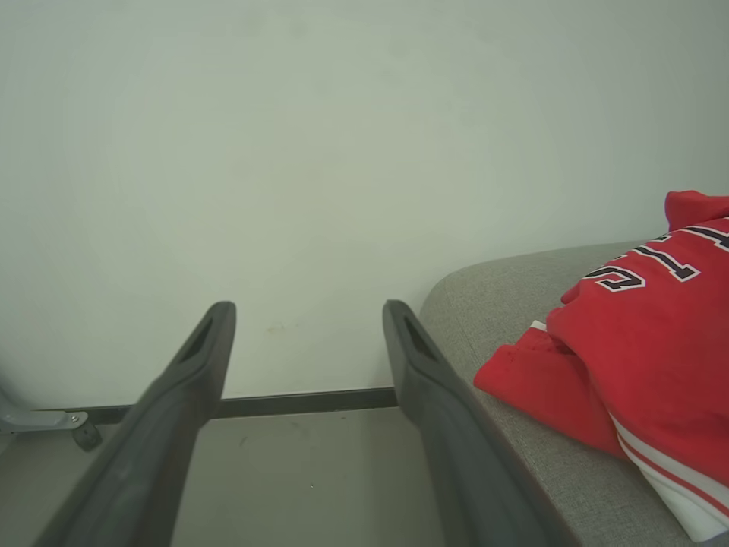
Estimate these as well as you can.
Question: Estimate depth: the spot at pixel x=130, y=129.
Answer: Around 49.7 centimeters.

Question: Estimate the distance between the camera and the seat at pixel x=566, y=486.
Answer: Around 24.2 centimeters.

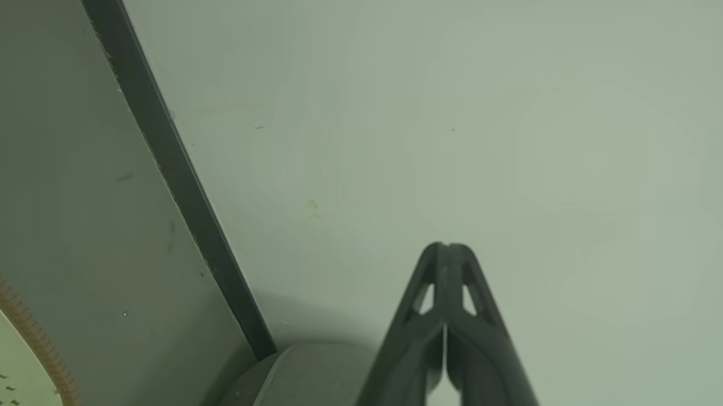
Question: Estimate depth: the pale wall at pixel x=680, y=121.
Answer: Around 47.3 centimeters.

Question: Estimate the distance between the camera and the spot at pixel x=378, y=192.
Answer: Around 61.3 centimeters.

